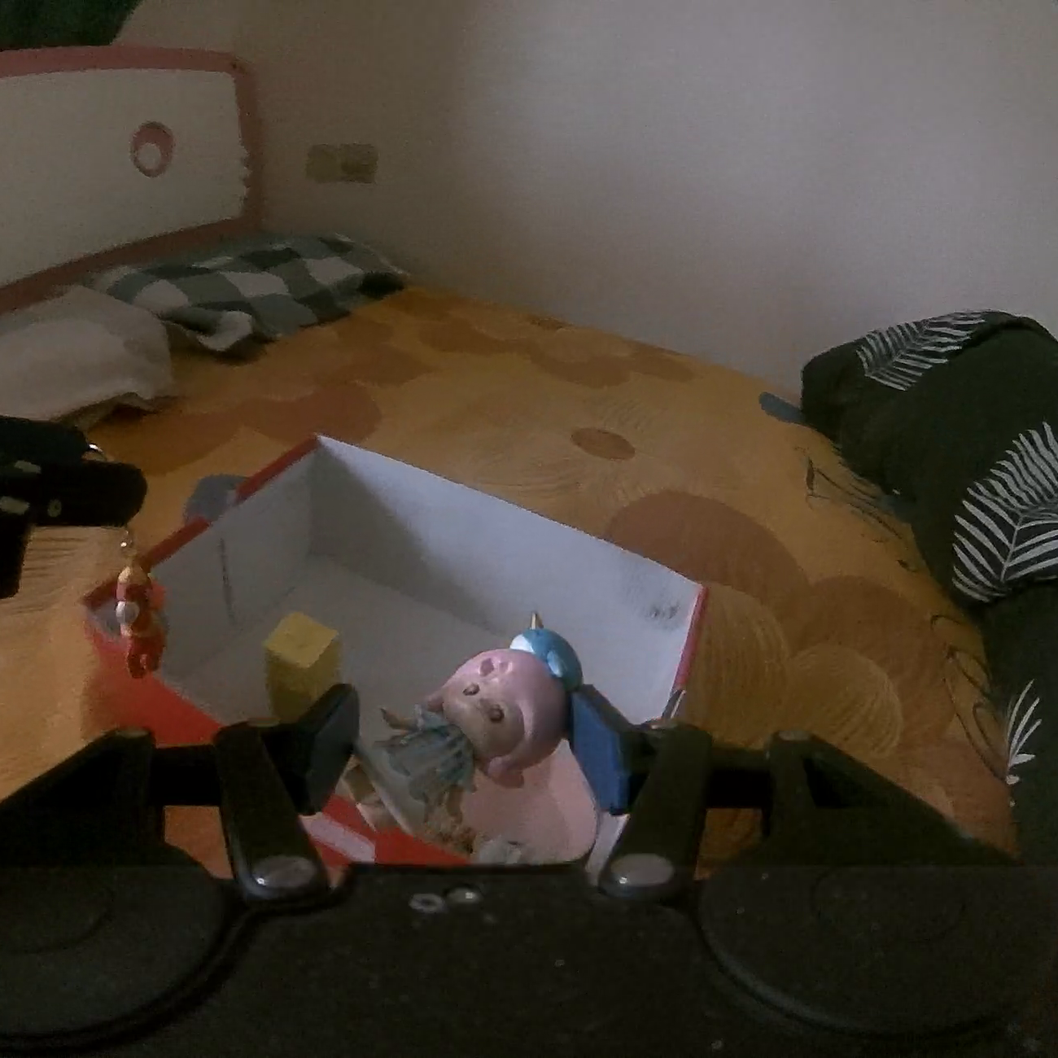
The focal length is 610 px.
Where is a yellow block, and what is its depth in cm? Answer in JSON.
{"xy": [302, 664], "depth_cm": 30.0}
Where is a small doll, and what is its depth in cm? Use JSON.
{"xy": [491, 717], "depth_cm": 13.4}
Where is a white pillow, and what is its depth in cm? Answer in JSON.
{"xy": [46, 366], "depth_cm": 52.4}
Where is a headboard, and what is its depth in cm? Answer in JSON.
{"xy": [31, 179], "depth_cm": 64.6}
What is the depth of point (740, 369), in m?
1.051
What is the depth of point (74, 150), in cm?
69.8
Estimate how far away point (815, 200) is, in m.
0.813
